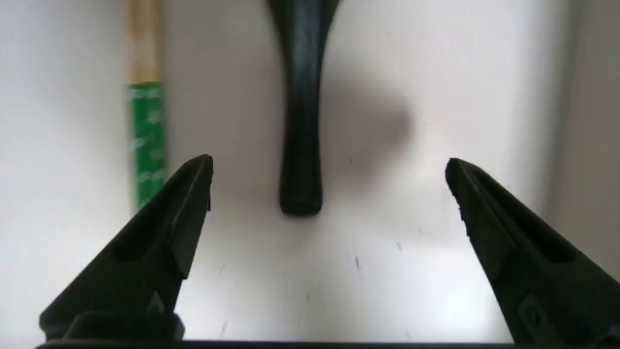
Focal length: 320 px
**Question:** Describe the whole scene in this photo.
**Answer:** A wrist or gripper camera looks at a pale surface, with two black gripper fingers reaching in from the lower corners. A dark, rod-like object extends down from the top near the middle, and a thin stick with a tan part and a patterned green part is to its left. The view is somewhat blurry, with soft reflections and a shadow on the surface.

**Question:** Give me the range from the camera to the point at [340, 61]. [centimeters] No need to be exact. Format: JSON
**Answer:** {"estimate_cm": 16}

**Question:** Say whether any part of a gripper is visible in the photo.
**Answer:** Yes, a gripper is visible.

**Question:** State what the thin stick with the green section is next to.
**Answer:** It is to the left of the dark, rod-like object on the pale surface.

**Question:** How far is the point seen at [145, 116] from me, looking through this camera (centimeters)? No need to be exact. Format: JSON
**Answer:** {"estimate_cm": 15}

